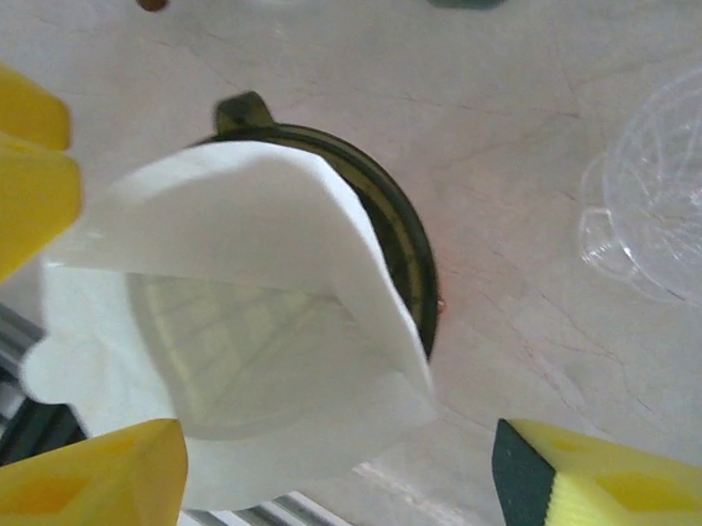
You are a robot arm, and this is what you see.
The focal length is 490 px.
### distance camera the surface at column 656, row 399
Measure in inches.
10.6

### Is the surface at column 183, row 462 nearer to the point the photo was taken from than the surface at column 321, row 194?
yes

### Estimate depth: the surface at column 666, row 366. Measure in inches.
10.6

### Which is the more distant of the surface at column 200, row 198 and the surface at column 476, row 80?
surface at column 476, row 80

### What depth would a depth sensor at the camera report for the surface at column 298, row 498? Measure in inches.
11.9

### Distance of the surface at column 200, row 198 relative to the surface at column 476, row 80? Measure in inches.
8.9

